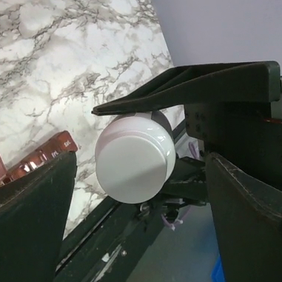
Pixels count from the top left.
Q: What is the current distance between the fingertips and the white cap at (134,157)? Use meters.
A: 0.007
